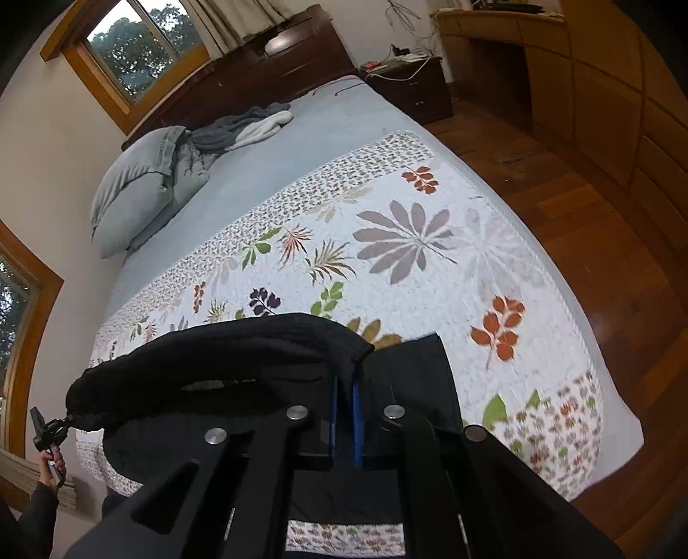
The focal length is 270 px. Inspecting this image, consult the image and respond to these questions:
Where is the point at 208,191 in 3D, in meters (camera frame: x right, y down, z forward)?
(-0.619, -0.459, 1.030)

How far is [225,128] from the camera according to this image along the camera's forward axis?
1.168 metres

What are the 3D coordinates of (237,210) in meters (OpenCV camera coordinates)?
(-0.334, -0.255, 0.758)

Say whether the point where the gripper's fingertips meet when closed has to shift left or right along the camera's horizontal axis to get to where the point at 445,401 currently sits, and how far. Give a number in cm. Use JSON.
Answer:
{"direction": "right", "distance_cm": 10.6}

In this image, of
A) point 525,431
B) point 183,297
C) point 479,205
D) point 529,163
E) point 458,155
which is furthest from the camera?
point 458,155

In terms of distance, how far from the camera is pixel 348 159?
60.9cm

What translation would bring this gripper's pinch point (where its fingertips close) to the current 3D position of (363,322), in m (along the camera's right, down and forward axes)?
(0.025, 0.004, 0.217)

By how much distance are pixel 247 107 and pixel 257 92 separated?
12.7 cm

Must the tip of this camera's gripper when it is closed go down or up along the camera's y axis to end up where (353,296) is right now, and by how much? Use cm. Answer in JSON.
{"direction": "up", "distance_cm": 3.0}

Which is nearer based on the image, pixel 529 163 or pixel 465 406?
pixel 465 406

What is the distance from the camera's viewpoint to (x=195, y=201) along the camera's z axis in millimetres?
1053

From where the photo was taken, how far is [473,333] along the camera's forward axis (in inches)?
11.05

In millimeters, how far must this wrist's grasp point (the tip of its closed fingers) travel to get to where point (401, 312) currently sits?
214

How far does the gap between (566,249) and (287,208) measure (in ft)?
3.122

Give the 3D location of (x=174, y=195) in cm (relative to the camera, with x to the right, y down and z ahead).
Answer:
(-84.0, -48.2, 105.1)

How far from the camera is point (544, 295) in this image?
0.261 meters

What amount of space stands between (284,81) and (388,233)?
5.293 feet

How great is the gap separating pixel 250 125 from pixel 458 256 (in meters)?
1.294

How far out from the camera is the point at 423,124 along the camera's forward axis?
1.459 metres

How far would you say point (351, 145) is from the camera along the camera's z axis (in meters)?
0.657

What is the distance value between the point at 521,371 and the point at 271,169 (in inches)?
34.90

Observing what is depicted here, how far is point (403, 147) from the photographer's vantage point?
54.3 centimetres

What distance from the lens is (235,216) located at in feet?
2.438

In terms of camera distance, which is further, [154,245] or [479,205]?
[154,245]

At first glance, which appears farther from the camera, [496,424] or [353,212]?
[353,212]

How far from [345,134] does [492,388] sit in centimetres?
78.2

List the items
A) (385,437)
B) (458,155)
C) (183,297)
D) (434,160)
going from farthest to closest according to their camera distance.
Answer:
(458,155)
(183,297)
(434,160)
(385,437)
